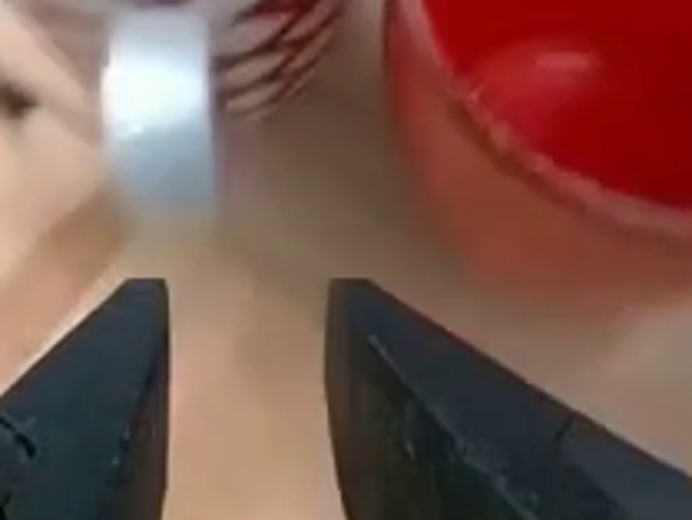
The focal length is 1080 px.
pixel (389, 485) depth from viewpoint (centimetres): 8.9
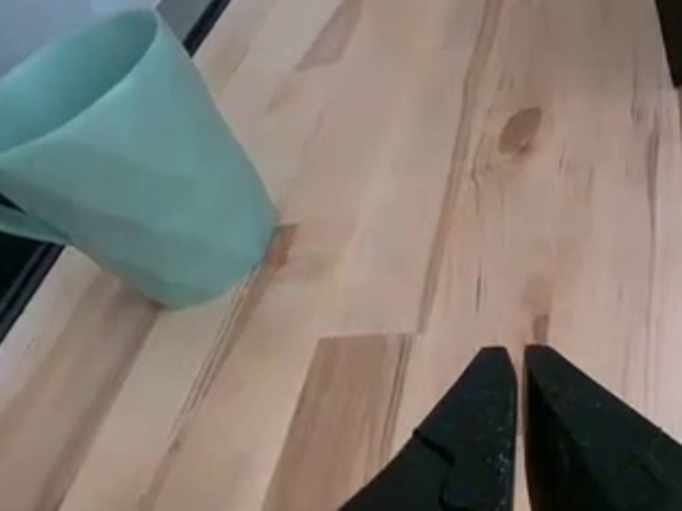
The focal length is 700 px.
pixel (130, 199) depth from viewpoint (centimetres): 26.9
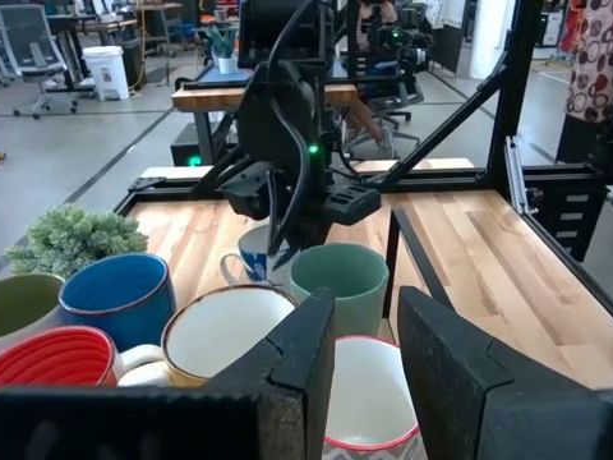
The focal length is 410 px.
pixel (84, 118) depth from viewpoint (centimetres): 489.0
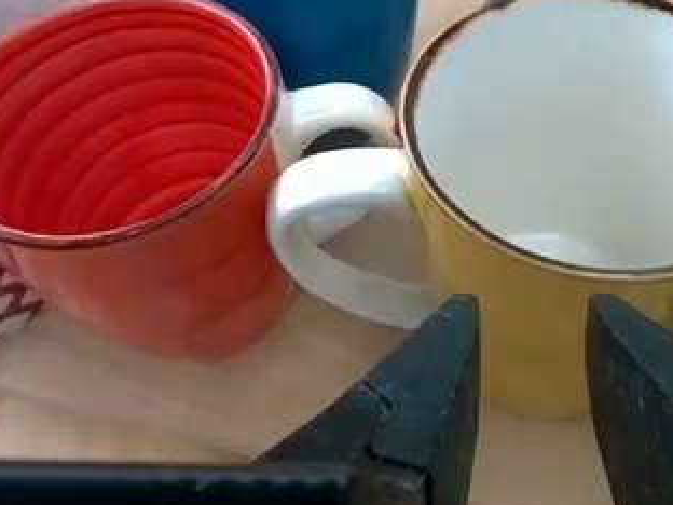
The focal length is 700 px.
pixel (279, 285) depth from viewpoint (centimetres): 22.6
